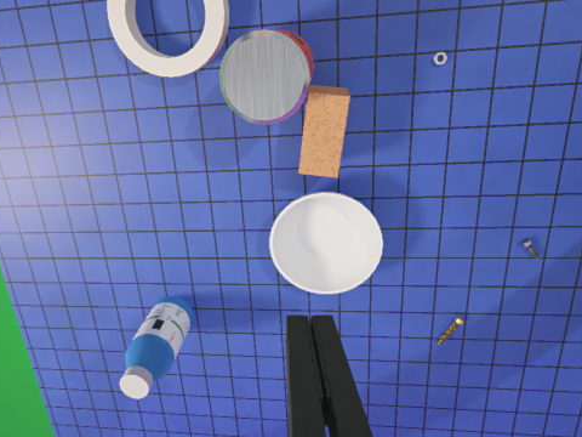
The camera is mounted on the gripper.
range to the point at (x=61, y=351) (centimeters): 59
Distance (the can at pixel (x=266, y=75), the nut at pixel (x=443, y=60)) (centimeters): 19
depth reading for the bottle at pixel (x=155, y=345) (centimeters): 46
